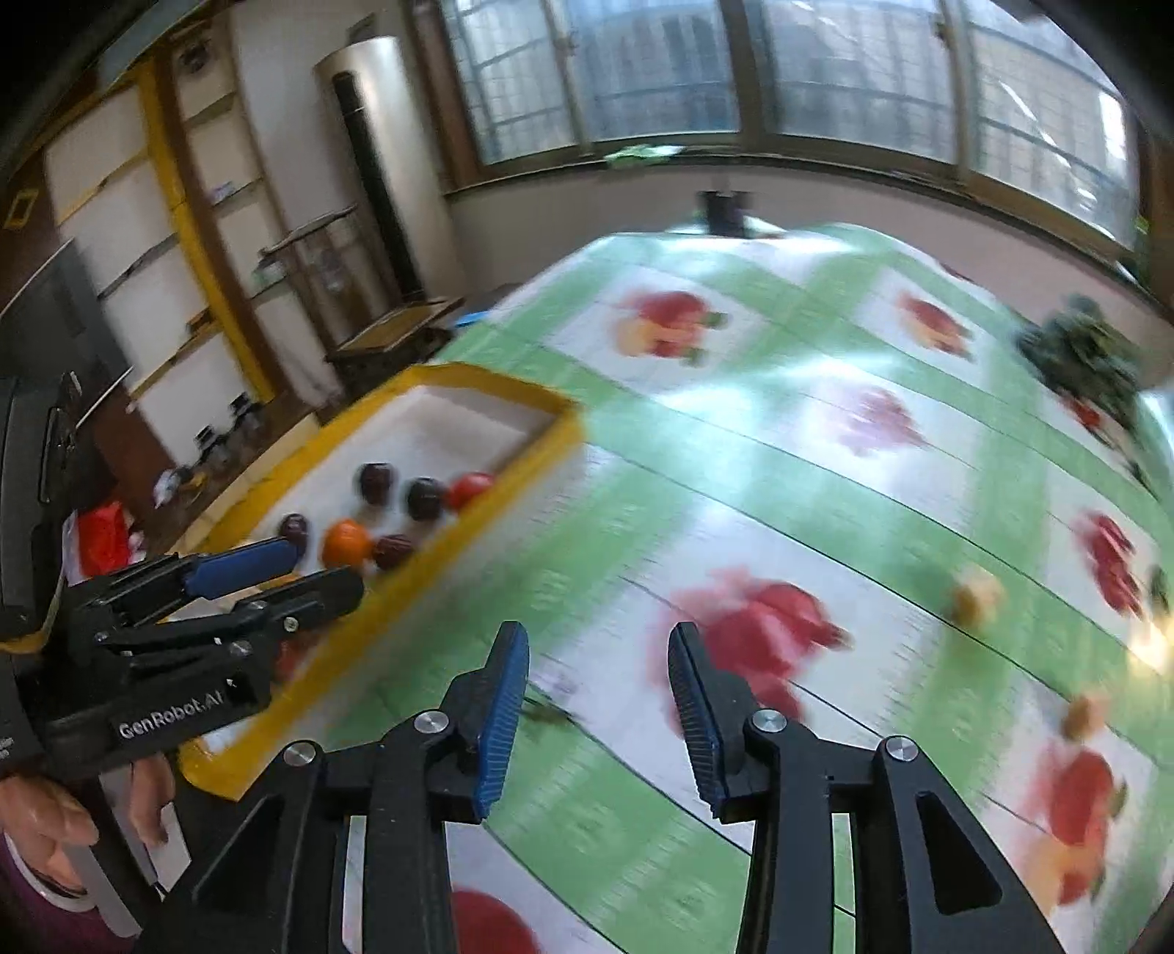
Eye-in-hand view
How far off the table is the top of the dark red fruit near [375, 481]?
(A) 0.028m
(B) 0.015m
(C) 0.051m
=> (A) 0.028m
